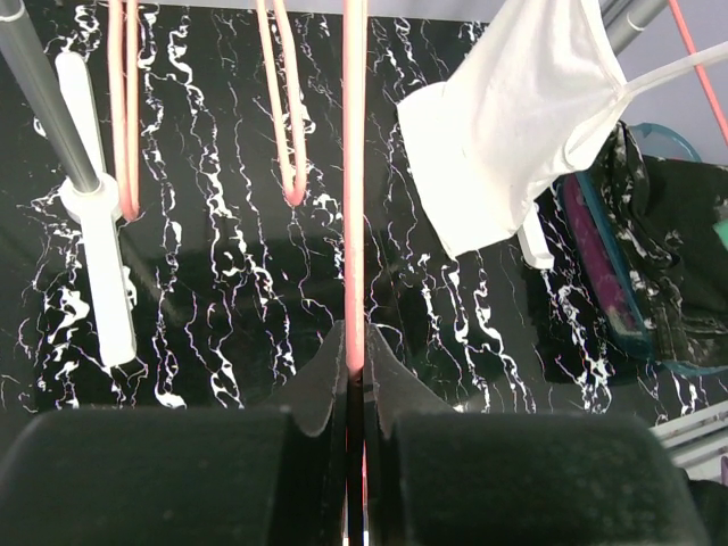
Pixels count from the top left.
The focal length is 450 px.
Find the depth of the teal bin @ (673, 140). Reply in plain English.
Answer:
Approximately 27.2 in.
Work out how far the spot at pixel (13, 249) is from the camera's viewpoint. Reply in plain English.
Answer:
It's 17.9 in away.
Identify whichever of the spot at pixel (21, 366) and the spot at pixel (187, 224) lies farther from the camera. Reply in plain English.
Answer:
The spot at pixel (187, 224) is further.
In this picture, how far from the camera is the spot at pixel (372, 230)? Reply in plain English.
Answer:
Estimated at 22.8 in.
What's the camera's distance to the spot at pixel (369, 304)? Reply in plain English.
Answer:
The camera is 21.4 in from the spot at pixel (369, 304).
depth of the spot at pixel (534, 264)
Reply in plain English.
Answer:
Roughly 24.3 in from the viewpoint.
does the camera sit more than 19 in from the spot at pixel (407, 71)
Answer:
Yes.
